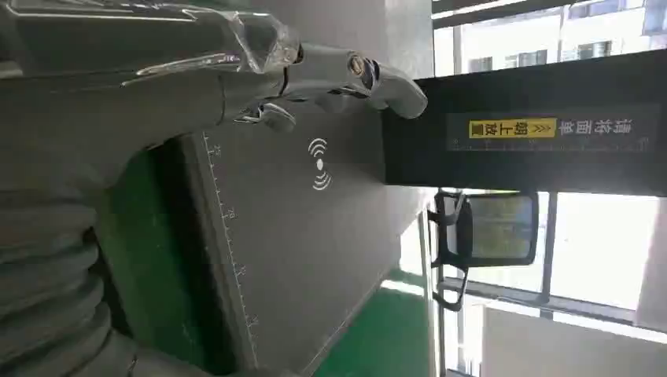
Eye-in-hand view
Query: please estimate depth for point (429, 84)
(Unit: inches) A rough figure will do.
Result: 16
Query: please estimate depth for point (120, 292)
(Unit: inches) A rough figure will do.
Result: 9
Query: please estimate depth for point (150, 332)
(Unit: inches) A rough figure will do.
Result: 10
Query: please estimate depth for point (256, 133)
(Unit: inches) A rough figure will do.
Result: 11
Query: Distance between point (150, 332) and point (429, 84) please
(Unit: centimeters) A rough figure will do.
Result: 38
